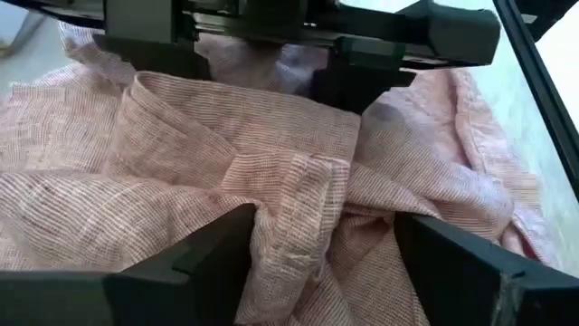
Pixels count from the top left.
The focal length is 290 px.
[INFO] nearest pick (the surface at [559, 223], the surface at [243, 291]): the surface at [243, 291]
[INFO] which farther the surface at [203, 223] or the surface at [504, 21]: the surface at [504, 21]
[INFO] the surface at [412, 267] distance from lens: 9.1 centimetres
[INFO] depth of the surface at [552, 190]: 19.0 centimetres
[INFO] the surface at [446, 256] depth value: 7.4 centimetres
